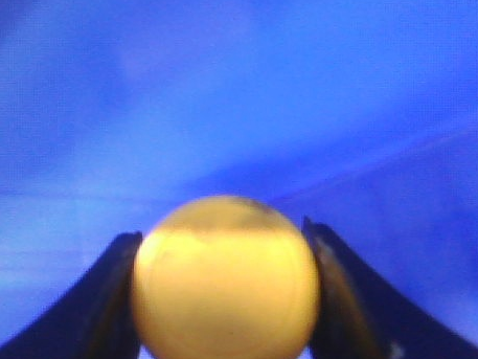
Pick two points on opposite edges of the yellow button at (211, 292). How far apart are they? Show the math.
Actual size ≈ 3.5 cm
Endpoints: (132, 292), (318, 292)
Apparent size = 318 - 132 = 186 px
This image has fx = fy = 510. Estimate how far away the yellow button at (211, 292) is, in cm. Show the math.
Distance from the camera = focal length · actual size / apparent size = 510 · 3.5 / 186 = 9.6 cm
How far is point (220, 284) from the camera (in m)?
0.09
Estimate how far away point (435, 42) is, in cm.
10.0
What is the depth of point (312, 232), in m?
0.11
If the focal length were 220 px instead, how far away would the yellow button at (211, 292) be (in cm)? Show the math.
Distance from the camera = focal length · actual size / apparent size = 220 · 3.5 / 186 = 4.1 cm
